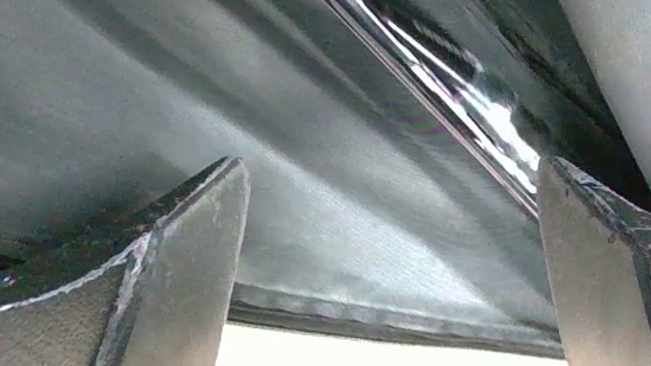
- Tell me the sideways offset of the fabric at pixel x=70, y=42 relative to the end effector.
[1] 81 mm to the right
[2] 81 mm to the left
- 2
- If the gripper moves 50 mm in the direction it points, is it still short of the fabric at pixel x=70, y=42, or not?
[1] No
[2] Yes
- 1
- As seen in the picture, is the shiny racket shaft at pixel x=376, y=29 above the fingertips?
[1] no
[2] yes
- 2
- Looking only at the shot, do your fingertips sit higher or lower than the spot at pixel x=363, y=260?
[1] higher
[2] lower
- 1
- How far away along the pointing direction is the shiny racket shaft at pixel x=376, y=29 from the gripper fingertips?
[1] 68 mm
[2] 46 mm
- 1
